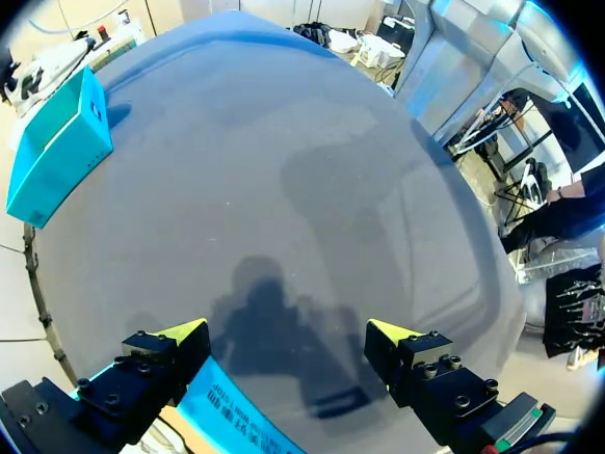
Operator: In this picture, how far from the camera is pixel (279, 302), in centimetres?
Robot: 29.4
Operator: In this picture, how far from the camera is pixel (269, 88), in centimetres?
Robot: 41.7
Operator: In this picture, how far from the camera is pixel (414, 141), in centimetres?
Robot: 42.9
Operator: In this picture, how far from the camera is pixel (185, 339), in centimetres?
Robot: 7.3
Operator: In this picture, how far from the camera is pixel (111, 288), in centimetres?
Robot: 25.4
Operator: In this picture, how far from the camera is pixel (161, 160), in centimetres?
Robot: 33.3
